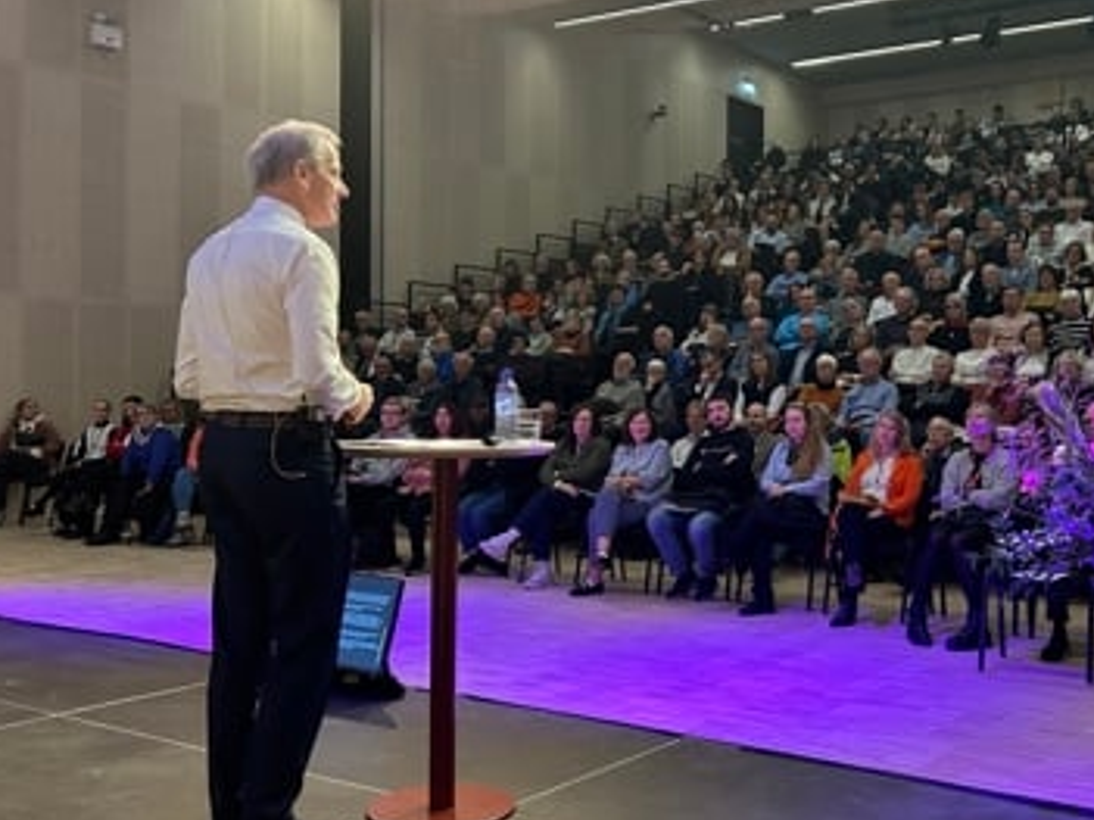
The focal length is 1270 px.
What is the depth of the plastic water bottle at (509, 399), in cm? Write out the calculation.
Edges: (507, 368), (507, 438)
Real span: about 16.0 cm
Span in pixels = 438 - 368 = 70 px
Depth = focal length * real span / span in pixels = 1270 * 16.0 / 70 = 290.3 cm
